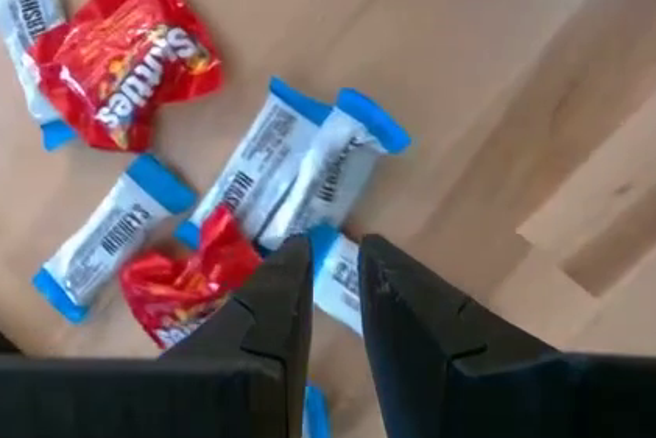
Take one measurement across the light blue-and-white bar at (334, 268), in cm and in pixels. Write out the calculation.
Real size: about 3.9 cm
Opposite edges: (333, 229), (337, 319)
Size in the image = sqrt((337 - 333)^2 + (319 - 229)^2) = 90 px
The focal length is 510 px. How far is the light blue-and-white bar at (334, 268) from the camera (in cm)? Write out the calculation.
Depth = focal length * real size / size in the image = 510 * 3.9 / 90 = 22.1 cm
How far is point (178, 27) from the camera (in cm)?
22.0
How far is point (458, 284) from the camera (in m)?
0.223
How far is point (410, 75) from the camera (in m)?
0.215
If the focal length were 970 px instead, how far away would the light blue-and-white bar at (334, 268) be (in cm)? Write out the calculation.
Depth = focal length * real size / size in the image = 970 * 3.9 / 90 = 42.0 cm
